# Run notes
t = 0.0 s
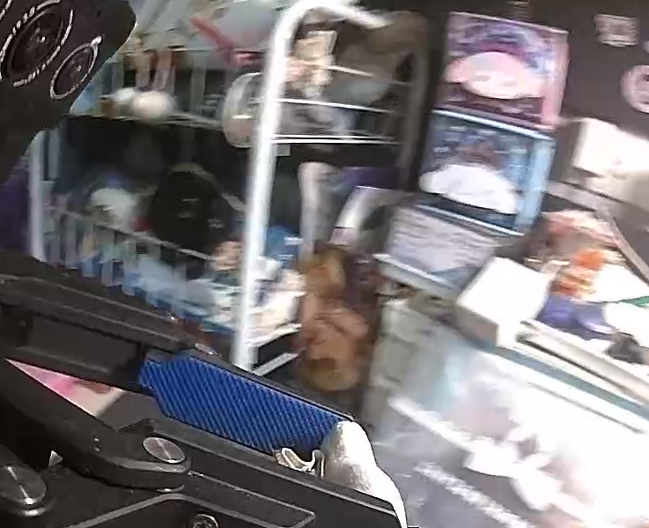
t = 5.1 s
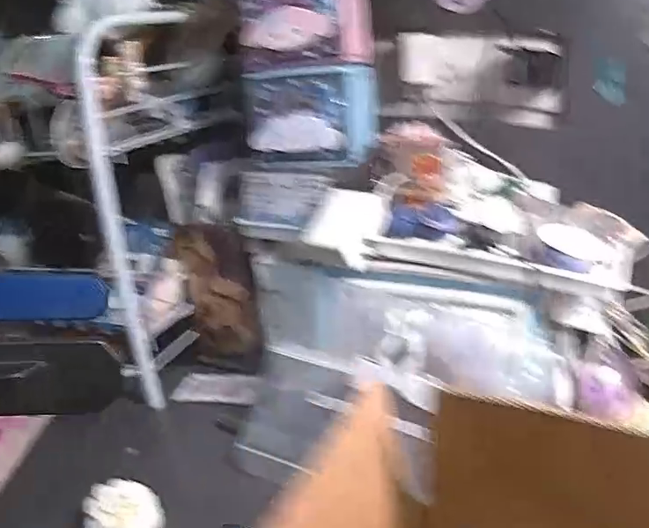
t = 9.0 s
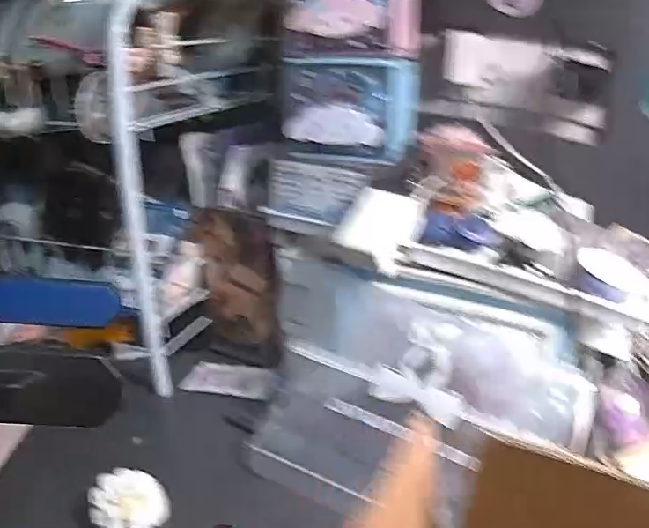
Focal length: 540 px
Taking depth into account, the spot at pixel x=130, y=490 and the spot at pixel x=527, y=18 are 53.7 cm apart.
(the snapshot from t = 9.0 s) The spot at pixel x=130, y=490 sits 34.4 cm from the camera.
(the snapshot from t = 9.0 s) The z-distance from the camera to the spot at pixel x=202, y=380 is 51.3 cm.
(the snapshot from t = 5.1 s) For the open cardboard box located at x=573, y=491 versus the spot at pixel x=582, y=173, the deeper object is the spot at pixel x=582, y=173.
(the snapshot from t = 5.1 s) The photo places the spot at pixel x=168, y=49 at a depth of 52.0 cm.
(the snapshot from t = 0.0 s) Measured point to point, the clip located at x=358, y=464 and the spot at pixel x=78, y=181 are 62.7 cm apart.
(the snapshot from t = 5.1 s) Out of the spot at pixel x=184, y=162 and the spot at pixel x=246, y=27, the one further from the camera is the spot at pixel x=184, y=162.
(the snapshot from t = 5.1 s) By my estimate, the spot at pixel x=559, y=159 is 50.9 cm from the camera.
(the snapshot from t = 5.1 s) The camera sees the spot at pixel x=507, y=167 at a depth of 52.9 cm.
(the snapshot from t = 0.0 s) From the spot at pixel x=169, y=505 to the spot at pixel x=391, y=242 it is 43.3 cm.
